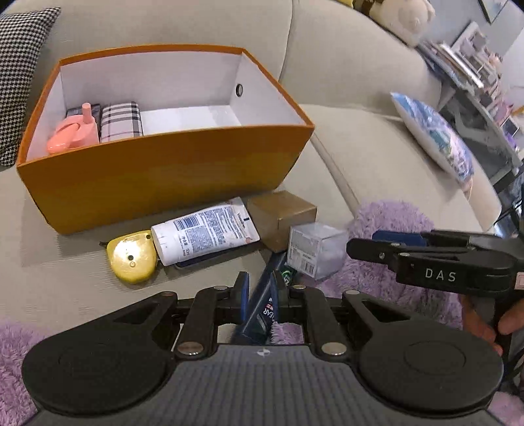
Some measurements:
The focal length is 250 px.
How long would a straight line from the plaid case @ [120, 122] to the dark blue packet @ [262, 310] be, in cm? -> 29.8 centimetres.
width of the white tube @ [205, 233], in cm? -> 4.5 centimetres.
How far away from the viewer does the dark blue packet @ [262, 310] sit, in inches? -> 8.9 inches.
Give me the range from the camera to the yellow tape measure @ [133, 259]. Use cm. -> 21.5 centimetres.
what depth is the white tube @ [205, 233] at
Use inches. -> 9.5 inches.
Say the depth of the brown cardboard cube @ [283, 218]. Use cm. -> 25.0 centimetres.
